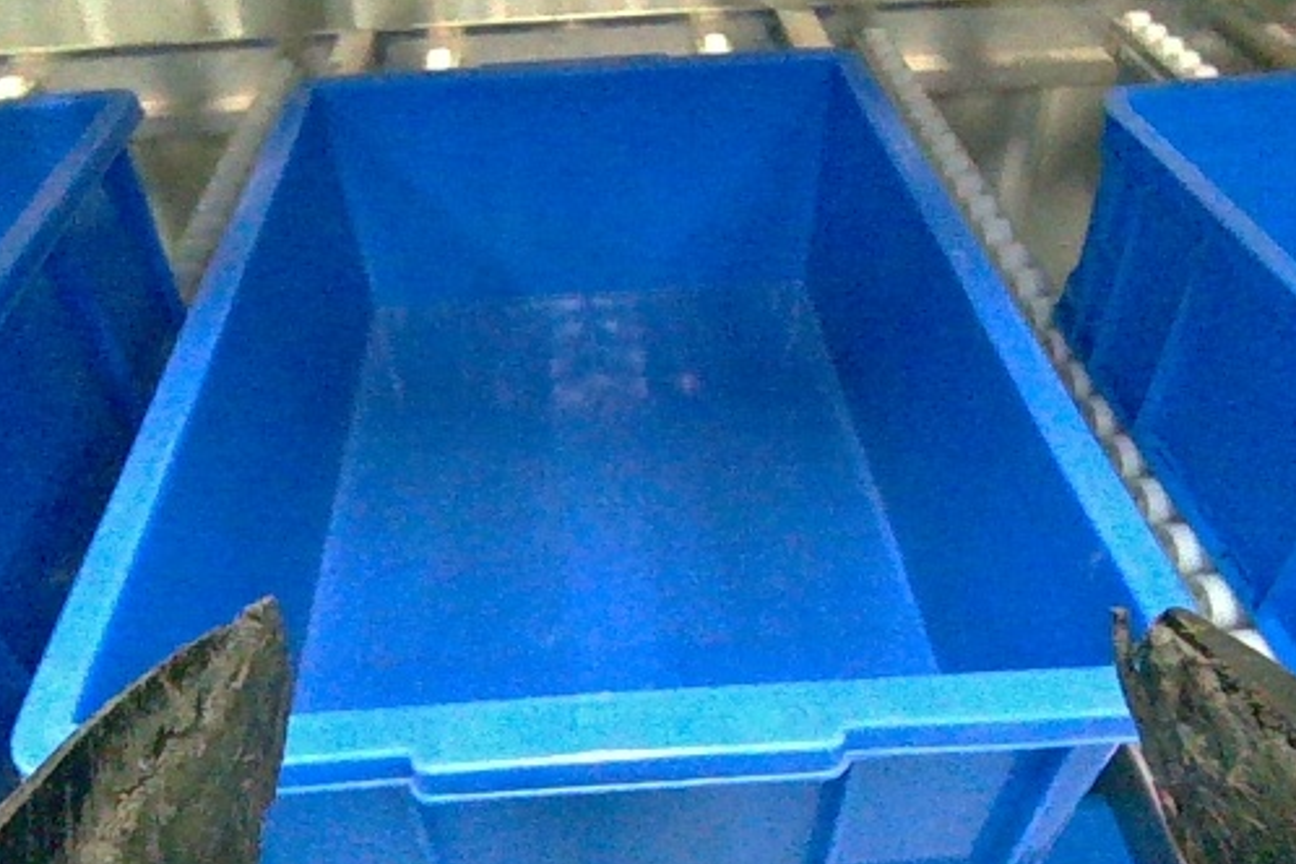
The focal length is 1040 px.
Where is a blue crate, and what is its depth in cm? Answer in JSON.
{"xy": [657, 472], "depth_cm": 62.6}
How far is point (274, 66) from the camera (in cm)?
117.2
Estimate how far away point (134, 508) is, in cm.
36.5
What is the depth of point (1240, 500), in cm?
52.4
